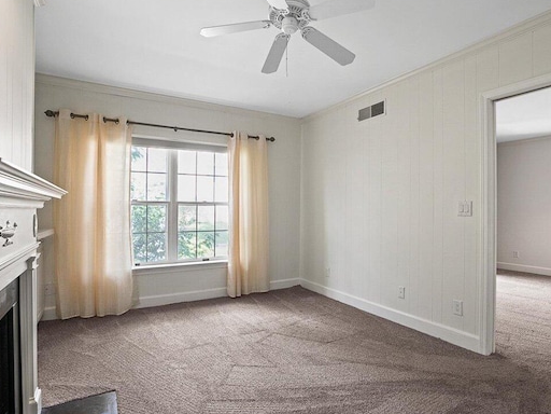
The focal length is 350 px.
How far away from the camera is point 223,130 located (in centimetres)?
460

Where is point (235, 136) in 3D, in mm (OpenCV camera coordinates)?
(-520, -919, 4586)

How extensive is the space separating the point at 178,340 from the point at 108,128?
7.79 ft

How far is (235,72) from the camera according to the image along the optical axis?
348 cm

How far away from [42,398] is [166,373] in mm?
718

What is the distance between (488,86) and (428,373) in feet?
7.34

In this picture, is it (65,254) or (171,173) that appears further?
(171,173)

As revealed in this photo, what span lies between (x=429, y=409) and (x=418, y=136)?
2336 mm

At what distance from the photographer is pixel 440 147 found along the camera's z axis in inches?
121

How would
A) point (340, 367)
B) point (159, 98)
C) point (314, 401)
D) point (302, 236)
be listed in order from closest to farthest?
point (314, 401) → point (340, 367) → point (159, 98) → point (302, 236)

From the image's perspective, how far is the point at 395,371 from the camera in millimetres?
2415

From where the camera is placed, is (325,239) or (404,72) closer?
(404,72)

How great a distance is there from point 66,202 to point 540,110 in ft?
19.5

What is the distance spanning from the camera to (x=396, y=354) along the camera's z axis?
8.89ft

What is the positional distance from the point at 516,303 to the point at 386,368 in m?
2.84

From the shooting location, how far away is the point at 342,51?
7.53ft

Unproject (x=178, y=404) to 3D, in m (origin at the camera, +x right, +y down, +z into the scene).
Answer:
(-0.58, 1.18, 2.08)

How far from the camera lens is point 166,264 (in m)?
4.29

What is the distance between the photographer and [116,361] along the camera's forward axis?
8.79 feet

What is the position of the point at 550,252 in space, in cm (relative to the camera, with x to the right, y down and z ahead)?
(496, 83, 597)

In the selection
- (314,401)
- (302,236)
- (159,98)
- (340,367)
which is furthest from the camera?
(302,236)

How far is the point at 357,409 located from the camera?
6.48 ft

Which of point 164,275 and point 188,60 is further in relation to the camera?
point 164,275
